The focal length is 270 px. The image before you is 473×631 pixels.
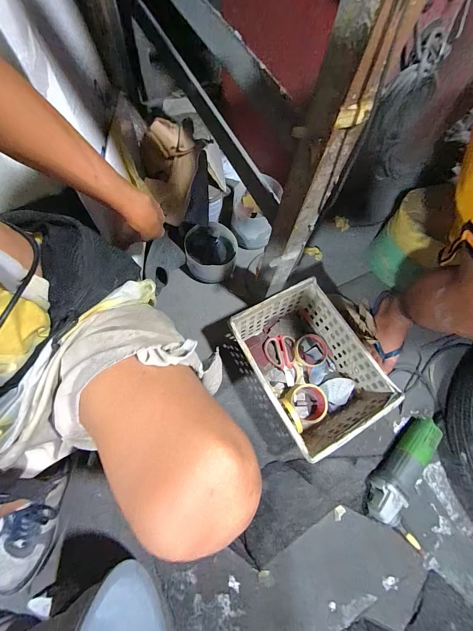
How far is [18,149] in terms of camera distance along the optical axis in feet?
0.904

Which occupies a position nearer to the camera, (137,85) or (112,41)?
(112,41)

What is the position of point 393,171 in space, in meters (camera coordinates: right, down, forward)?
(0.545, -0.498, 0.927)

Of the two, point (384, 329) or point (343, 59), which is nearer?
point (343, 59)

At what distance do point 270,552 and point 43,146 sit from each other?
74.1cm

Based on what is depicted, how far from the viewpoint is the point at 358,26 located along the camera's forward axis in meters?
0.229

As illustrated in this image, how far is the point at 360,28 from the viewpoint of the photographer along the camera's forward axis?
22.9 centimetres

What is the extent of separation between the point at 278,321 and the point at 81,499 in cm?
58.5

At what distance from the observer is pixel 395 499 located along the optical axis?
20.93 inches

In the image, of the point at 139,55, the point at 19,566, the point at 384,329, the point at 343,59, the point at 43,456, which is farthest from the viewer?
the point at 139,55

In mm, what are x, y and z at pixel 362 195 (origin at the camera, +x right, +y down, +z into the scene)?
(484, -460, 1027)

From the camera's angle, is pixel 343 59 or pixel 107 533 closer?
pixel 343 59

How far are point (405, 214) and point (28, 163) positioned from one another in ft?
2.518

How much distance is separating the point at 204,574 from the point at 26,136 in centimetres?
72.9

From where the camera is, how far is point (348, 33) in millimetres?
240

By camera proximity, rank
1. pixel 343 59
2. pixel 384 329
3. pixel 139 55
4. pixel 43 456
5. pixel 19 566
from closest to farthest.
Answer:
pixel 343 59 → pixel 43 456 → pixel 19 566 → pixel 384 329 → pixel 139 55

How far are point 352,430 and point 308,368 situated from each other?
0.623ft

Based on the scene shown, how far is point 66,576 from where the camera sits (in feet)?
1.664

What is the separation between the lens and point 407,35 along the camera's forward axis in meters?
0.239

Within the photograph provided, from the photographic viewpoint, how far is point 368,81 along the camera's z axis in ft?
0.860

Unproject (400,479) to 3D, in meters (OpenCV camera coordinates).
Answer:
(0.340, 0.340, 0.555)

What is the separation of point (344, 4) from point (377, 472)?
2.407 feet

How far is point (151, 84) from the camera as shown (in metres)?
0.999
